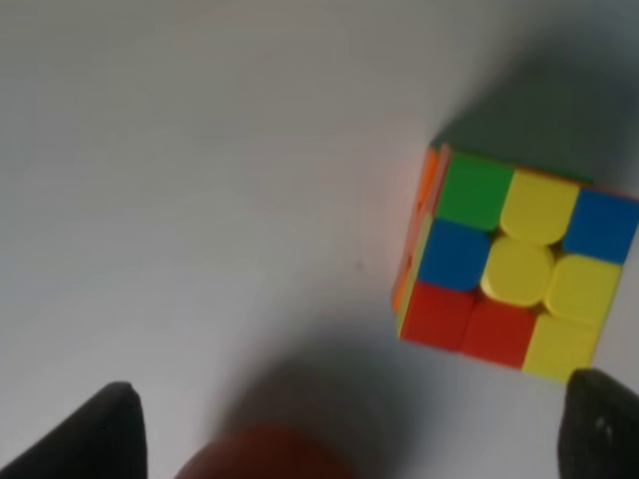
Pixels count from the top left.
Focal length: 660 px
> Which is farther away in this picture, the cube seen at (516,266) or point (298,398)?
point (298,398)
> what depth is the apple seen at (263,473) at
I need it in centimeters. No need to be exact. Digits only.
21
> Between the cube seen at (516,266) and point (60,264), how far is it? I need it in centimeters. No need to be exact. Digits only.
17
